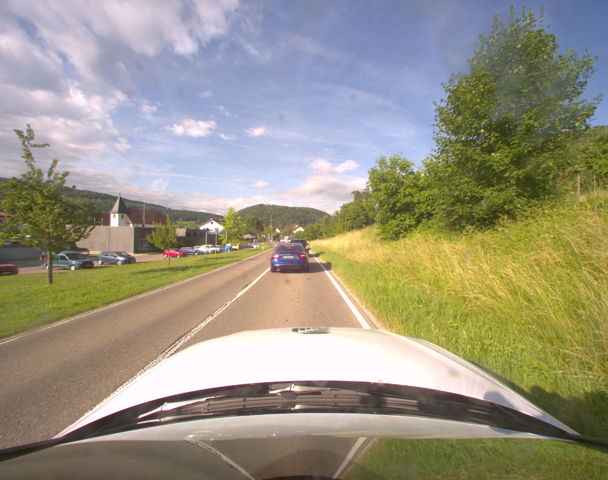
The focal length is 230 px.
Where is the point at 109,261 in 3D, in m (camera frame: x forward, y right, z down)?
(27.64, -22.64, 2.53)

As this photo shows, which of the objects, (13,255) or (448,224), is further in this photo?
(13,255)

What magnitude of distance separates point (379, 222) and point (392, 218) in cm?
112

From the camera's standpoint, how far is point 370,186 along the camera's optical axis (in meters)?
16.6

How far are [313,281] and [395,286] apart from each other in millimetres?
3143

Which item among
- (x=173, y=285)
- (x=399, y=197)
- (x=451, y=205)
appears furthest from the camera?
(x=399, y=197)

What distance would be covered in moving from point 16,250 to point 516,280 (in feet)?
160

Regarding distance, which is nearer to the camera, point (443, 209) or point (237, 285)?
point (237, 285)

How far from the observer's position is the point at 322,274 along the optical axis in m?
10.1

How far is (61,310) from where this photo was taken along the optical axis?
550cm

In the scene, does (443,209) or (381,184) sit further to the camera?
(381,184)

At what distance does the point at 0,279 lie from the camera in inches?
563

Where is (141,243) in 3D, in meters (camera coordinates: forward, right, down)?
(45.99, -31.58, 0.61)

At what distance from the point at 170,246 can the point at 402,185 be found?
64.6ft

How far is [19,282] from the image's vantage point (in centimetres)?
1306

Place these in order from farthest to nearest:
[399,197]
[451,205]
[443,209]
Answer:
[399,197]
[451,205]
[443,209]

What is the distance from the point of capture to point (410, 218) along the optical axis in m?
15.9

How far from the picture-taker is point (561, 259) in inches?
204

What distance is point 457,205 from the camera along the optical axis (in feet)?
30.6

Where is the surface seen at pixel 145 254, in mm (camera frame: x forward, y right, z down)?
(43596, -29182, 2669)

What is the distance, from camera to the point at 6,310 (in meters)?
6.41

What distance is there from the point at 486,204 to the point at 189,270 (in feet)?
49.9

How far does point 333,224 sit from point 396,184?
2930 cm
